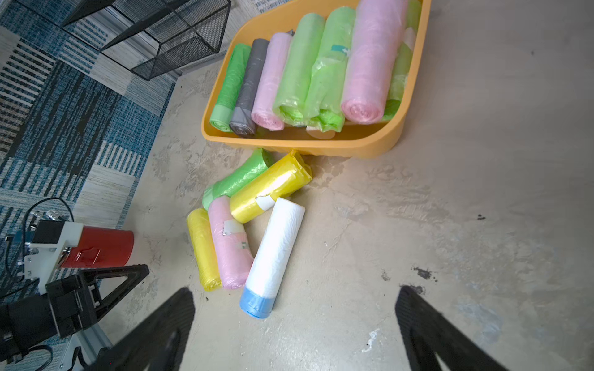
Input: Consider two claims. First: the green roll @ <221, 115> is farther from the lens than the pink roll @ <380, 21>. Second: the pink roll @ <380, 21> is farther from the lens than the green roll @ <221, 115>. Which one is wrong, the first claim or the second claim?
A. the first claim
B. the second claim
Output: B.
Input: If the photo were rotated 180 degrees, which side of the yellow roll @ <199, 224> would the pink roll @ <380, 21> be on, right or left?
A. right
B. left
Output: B.
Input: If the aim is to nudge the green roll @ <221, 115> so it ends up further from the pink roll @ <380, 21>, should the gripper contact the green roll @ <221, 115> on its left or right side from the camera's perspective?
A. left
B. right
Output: B.
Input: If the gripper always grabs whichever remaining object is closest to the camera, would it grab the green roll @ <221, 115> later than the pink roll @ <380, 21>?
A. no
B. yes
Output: B.
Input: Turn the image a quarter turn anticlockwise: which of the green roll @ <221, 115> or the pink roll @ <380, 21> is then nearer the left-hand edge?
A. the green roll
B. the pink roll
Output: B.
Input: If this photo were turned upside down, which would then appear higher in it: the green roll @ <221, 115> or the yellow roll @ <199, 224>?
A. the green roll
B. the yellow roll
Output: B.
